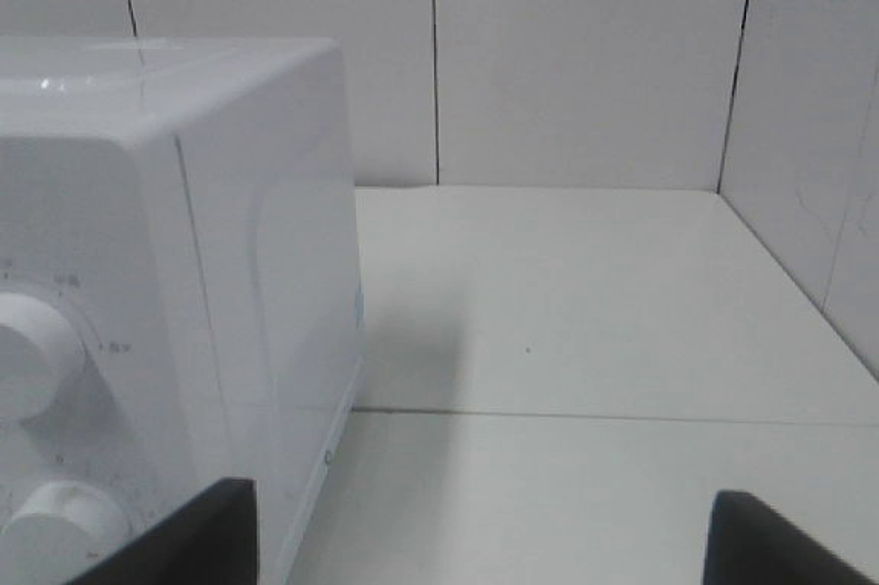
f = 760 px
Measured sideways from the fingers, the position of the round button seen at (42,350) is 131mm to the left.
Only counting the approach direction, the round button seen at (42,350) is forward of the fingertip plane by 115mm.
